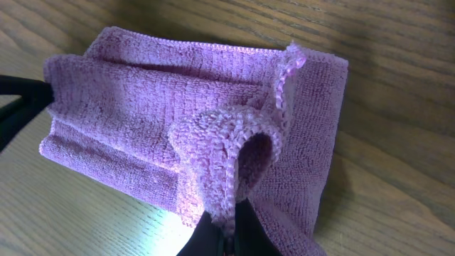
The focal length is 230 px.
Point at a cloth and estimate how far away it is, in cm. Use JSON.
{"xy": [196, 100], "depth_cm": 15.0}
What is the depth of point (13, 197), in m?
0.226
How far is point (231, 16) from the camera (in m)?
0.159
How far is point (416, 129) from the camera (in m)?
0.132
